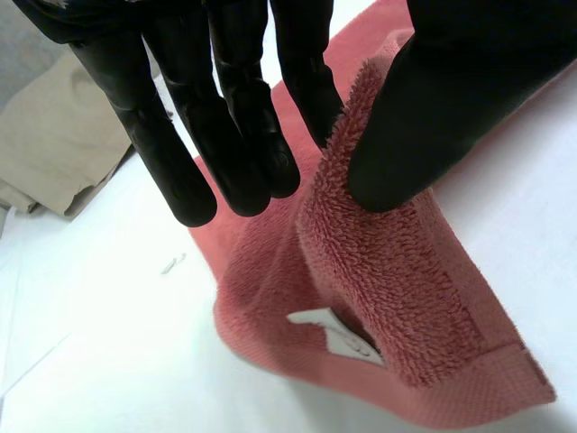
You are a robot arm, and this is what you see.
Operator: How far does the spot at (150, 176) lie from the point of view of this shot? Roughly is fine. Write numbers in words.
Robot: forty-two centimetres
Operator: Could you estimate how far the spot at (81, 309) is from the camera? Roughly is fine. Write numbers in words.
Robot: thirty-three centimetres
Operator: Can you tell if the spot at (164, 275) is closer to the camera than the spot at (62, 180)? Write 1 for yes and 0 for no.
Robot: 1
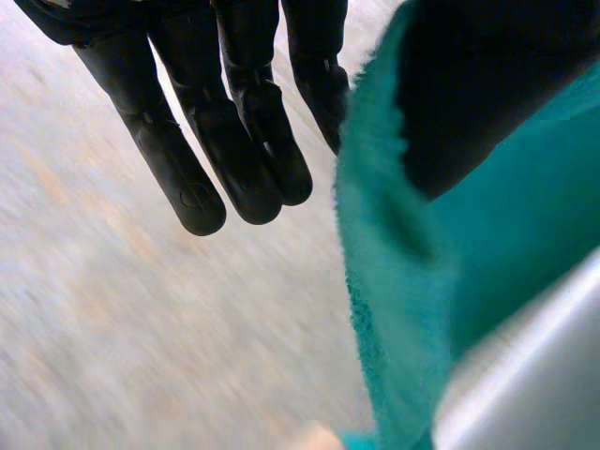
Operator: How far does the spot at (26, 20) lie from the point of view of this shot? Roughly is fine. Write numbers in words.
Robot: fifty-six centimetres
Operator: Could you estimate how far the spot at (344, 379) is from the camera? Roughly is fine. Write numbers in words.
Robot: forty-seven centimetres
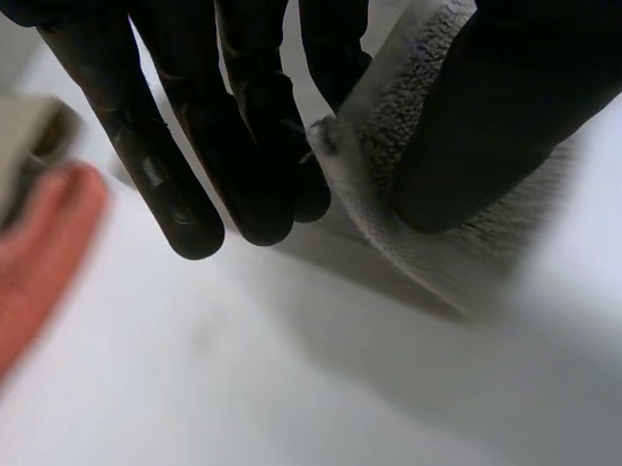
Operator: How far does the spot at (36, 339) lie from the point of view of this shot? Roughly is fine. Write numbers in words.
Robot: thirty-four centimetres
Operator: Could you estimate how far the spot at (44, 85) is from the camera? Roughly is fine. Write numbers in words.
Robot: fifty-four centimetres
